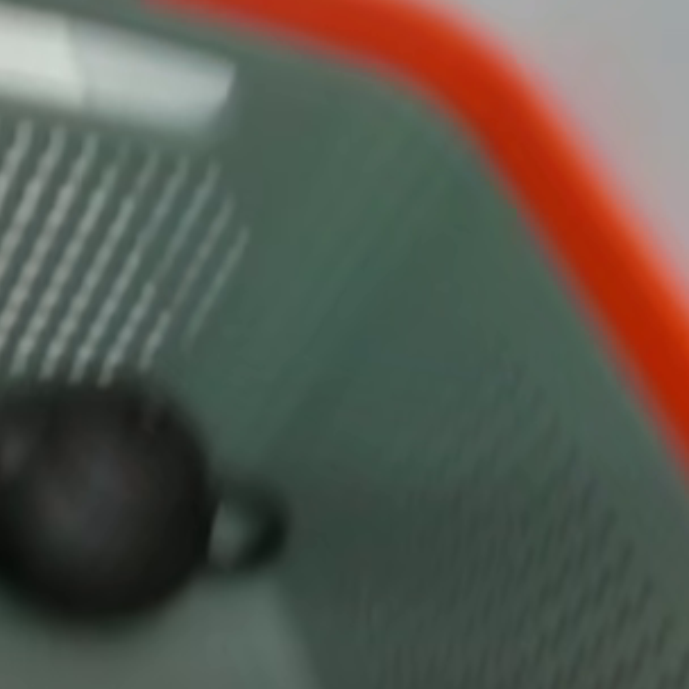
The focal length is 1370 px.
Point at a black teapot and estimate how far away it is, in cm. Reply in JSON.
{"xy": [87, 502], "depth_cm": 41.2}
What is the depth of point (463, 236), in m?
0.418
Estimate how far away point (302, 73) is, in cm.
40.0
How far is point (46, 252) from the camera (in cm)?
41.8
